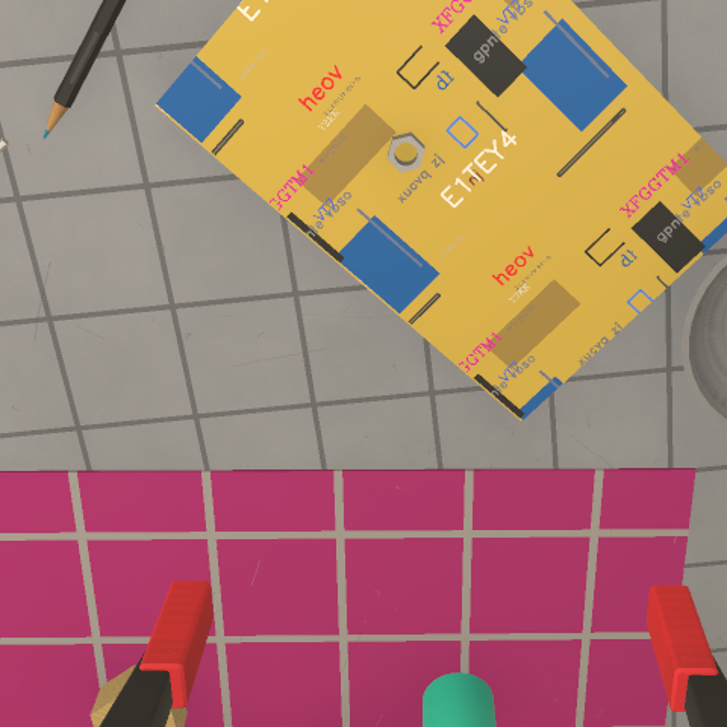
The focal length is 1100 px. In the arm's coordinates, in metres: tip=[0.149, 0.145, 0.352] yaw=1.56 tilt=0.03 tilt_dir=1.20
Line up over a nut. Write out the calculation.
Nut: at (414, 161)
Spot straight below the gripper: (419, 187)
Offset right in the picture ≈ -0.002 m
Offset up in the picture ≈ 0.011 m
Picture right, in the arm's axes = (cos(yaw), sin(yaw)) = (cos(1.56), sin(1.56)) = (0.011, 1.000)
Picture up, in the arm's axes = (-sin(yaw), cos(yaw)) = (-1.000, 0.011)
Move = offset right × picture right + offset up × picture up = -0.002 × (0.011, 1.000) + 0.011 × (-1.000, 0.011) = (-0.011, -0.002) m
Target = tip + move = (0.149, 0.145) + (-0.011, -0.002) = (0.138, 0.143) m
Distance to move = √((-0.011)² + (-0.002)²) = 0.011 m
Already lined up (within 0.02 m)? 0.011 < 0.02, so yes
